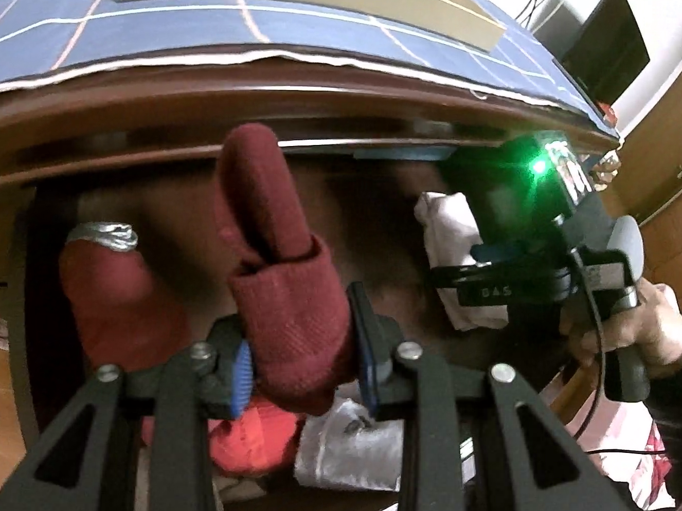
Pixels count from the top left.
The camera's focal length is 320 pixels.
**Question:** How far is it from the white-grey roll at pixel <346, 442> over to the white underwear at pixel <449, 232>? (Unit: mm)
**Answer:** Approx. 190 millimetres

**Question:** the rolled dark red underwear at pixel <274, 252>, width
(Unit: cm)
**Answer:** Approx. 2.9 centimetres

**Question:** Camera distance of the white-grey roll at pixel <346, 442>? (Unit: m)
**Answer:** Approx. 0.112 metres

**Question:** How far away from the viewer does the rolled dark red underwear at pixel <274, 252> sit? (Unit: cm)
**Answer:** Approx. 8.2 centimetres

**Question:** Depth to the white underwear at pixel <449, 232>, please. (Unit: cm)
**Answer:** Approx. 24.7 centimetres

